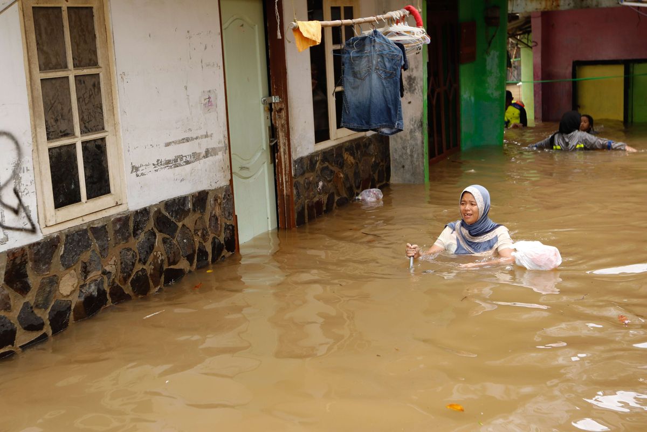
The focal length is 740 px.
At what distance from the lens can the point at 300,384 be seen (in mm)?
4383

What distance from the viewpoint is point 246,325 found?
5.44 metres

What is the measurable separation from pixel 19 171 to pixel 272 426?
2.55 m

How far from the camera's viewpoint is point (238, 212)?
7824 mm

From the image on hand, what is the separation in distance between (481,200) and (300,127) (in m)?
2.97

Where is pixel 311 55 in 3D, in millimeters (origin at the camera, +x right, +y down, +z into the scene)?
(-144, -1902, 8844)

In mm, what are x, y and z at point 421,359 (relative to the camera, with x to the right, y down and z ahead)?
(615, 895, 4648)

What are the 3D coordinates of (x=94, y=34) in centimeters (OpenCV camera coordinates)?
(-176, -139, 570)

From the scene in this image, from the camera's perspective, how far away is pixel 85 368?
15.8 feet

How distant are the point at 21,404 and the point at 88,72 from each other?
2.55 m

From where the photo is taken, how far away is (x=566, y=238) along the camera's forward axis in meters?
7.41

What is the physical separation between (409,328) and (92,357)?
7.11ft

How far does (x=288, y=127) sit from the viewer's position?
27.3 feet

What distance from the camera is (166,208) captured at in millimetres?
6500

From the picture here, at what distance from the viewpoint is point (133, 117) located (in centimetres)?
605

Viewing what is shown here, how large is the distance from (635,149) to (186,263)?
911 centimetres

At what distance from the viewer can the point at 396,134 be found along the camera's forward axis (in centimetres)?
1111

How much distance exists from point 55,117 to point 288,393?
2.72m

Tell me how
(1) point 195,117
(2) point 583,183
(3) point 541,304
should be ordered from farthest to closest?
(2) point 583,183
(1) point 195,117
(3) point 541,304

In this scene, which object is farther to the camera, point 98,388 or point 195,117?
point 195,117

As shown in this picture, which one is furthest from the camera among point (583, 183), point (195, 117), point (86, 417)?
point (583, 183)

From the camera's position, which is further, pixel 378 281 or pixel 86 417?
pixel 378 281

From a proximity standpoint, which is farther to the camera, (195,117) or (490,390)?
(195,117)
